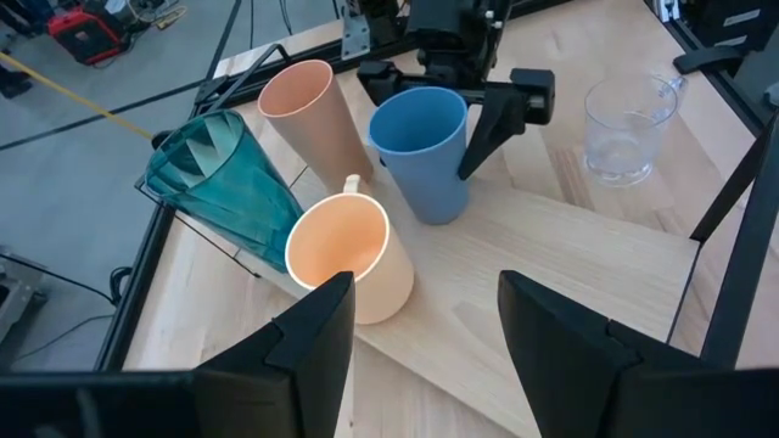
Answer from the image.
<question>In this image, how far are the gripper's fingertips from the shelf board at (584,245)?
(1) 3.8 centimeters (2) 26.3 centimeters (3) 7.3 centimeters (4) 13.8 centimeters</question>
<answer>(2) 26.3 centimeters</answer>
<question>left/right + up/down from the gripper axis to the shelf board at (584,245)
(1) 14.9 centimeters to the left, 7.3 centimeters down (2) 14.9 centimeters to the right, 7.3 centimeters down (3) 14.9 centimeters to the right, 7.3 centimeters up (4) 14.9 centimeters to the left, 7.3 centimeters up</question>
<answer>(2) 14.9 centimeters to the right, 7.3 centimeters down</answer>
